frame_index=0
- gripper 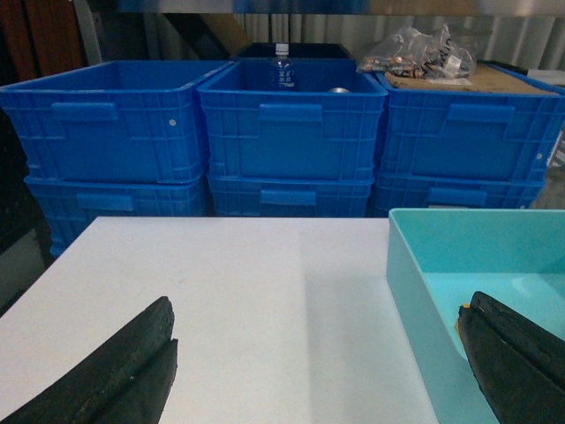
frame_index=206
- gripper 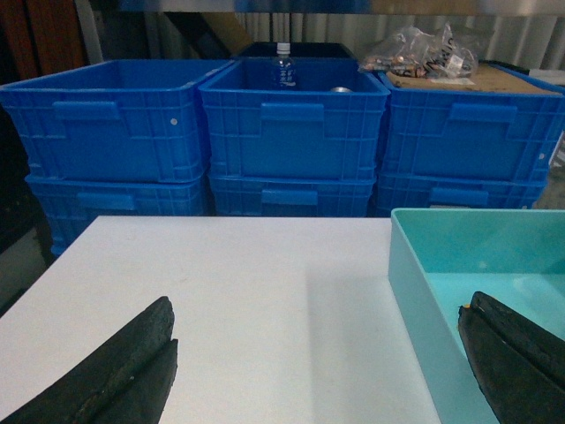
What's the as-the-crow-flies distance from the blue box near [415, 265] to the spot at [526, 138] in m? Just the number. 0.434
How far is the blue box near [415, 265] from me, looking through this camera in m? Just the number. 0.360
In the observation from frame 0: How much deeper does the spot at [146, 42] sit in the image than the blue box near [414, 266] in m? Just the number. 0.822
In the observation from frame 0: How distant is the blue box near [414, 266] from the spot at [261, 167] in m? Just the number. 0.368
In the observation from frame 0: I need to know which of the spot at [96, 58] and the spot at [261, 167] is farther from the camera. spot at [96, 58]
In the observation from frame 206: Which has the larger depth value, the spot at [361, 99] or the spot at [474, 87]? spot at [474, 87]
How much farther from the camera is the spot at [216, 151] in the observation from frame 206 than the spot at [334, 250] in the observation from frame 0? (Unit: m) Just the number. 0.085
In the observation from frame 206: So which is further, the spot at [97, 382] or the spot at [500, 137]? spot at [500, 137]
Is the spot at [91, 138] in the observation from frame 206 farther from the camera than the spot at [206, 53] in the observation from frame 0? Nope
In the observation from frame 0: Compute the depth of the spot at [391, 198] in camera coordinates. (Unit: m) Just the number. 0.705
